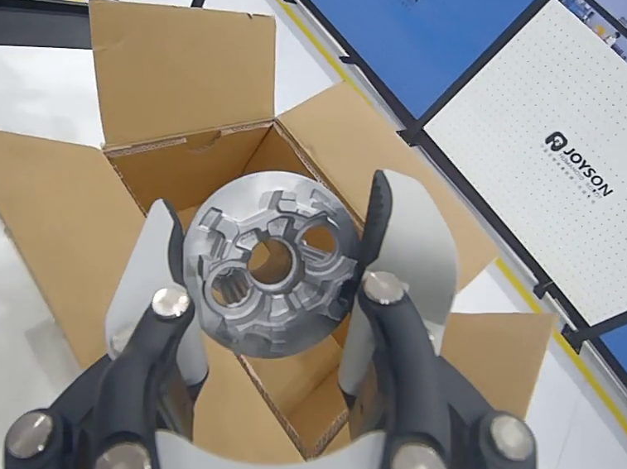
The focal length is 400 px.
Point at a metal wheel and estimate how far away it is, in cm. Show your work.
Location: (255, 288)
Edges: (271, 170), (271, 358)
Apparent span = 358 - 170 = 188 px
Physical span: about 5.4 cm
Distance = focal length * physical span / apparent span = 400 * 5.4 / 188 = 11.5 cm
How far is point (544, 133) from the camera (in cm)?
199.4
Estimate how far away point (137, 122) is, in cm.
37.4
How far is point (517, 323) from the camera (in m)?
0.343
